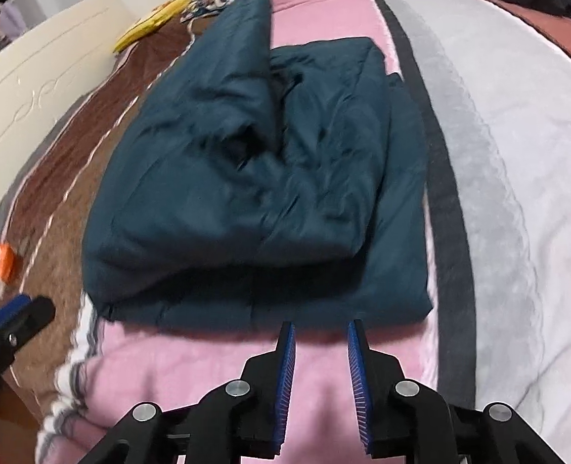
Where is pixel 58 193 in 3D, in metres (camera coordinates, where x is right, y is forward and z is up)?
(-0.545, 0.590, 0.104)

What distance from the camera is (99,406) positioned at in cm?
24.2

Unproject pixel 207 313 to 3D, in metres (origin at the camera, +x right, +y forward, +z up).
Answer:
(-0.057, 0.214, -0.058)

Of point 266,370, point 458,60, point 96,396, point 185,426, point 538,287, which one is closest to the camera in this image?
point 185,426

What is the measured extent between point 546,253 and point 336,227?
0.175 m

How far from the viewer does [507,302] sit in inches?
6.78

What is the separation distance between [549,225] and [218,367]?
294 millimetres

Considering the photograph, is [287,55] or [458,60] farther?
[458,60]

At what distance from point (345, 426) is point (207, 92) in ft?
0.783

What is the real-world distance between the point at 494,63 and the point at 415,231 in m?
0.366

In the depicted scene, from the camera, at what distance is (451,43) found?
391 millimetres

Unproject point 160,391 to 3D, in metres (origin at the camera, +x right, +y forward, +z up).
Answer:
(-0.114, 0.230, -0.136)

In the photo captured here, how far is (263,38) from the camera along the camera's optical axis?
0.671ft

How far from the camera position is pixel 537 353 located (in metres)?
0.144

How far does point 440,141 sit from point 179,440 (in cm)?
31.4

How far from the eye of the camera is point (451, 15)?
18.85 inches

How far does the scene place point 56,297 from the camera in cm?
36.9

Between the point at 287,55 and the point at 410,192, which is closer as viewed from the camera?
the point at 410,192

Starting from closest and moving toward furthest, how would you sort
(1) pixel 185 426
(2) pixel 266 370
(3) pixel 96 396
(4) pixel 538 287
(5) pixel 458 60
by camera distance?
1. (1) pixel 185 426
2. (2) pixel 266 370
3. (4) pixel 538 287
4. (3) pixel 96 396
5. (5) pixel 458 60

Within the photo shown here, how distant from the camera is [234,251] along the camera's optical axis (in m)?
0.155

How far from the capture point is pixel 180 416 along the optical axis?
7.0cm

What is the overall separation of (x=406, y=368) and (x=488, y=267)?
0.316 feet
